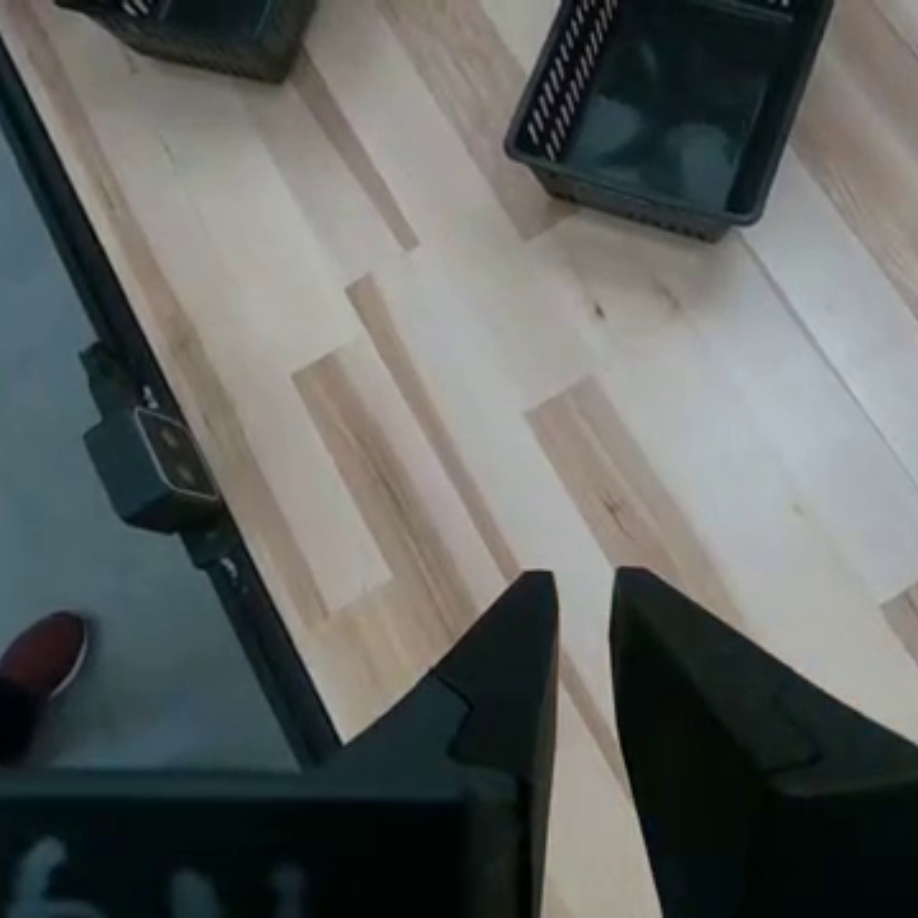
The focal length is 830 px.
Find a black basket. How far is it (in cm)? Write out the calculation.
Position in the image: (669, 77)
Edges: (545, 49), (789, 130)
Span in pixels = √((789 − 545)² + (130 − 49)²) = 257 px
Real span ≈ 11.4 cm
Distance from the camera = focal length × real span / span in pixels = 830 × 11.4 / 257 = 36.8 cm
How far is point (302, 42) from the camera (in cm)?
43.3
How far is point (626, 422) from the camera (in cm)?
37.8
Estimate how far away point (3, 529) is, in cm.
132.2
